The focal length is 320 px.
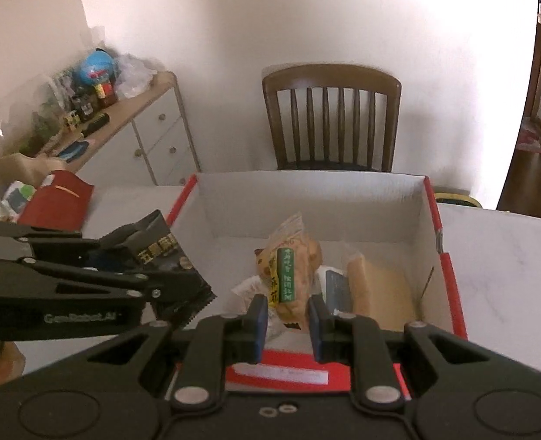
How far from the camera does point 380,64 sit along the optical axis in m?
0.901

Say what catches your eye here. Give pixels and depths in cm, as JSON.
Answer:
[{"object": "green label", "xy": [291, 272], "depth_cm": 14.5}]

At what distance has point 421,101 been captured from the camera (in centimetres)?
94.6

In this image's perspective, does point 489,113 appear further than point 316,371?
Yes

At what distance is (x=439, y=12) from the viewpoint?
730mm

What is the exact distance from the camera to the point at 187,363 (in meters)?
0.068

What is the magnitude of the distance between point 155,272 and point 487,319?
334 mm

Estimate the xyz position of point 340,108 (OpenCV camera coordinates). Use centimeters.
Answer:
(22.9, -37.1, 101.6)

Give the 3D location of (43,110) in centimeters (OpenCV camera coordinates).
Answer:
(-68.8, -32.8, 75.7)

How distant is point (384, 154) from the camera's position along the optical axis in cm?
101.4

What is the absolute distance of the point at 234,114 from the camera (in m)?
1.133

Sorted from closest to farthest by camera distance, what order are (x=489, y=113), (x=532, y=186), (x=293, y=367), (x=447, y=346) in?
(x=447, y=346) → (x=293, y=367) → (x=489, y=113) → (x=532, y=186)

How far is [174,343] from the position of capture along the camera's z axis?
0.272 feet

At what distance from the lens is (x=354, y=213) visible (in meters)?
0.372

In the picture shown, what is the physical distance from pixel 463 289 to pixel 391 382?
0.333 meters

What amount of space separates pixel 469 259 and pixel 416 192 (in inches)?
4.77

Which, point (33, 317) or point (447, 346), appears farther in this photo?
point (33, 317)

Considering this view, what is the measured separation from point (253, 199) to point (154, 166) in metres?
0.717
